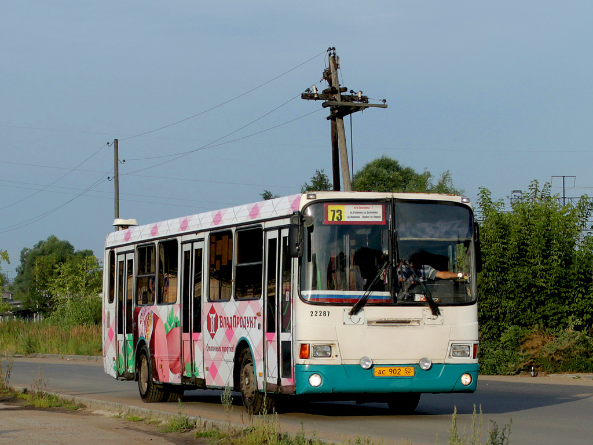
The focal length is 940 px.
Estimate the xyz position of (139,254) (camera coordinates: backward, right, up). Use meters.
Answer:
(-16.86, -2.79, -0.56)

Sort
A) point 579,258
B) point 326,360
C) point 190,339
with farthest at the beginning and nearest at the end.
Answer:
1. point 579,258
2. point 190,339
3. point 326,360

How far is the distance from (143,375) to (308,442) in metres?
8.26

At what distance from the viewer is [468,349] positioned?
1209 centimetres

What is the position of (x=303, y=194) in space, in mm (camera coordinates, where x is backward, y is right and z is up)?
(-11938, 91, 355)

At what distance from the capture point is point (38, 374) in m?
25.9

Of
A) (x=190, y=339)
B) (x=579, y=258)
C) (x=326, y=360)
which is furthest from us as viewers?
(x=579, y=258)

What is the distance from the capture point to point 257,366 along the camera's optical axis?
41.3 ft

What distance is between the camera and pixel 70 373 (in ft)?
87.2

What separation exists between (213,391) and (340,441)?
1126 centimetres

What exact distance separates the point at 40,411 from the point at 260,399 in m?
4.10

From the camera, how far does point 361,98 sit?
28422 mm

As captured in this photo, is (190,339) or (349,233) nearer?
(349,233)

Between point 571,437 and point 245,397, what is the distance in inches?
175

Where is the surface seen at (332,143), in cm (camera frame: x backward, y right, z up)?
(-2811, 108, 235)

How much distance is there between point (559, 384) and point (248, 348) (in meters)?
9.32

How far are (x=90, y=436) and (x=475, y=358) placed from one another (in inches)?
192

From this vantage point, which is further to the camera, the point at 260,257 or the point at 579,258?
the point at 579,258

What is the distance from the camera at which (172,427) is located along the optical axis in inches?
450

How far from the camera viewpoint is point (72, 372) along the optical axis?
2720 centimetres

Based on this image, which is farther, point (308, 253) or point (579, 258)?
point (579, 258)

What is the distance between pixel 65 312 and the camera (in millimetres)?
44906

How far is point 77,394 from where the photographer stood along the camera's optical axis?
18156 mm
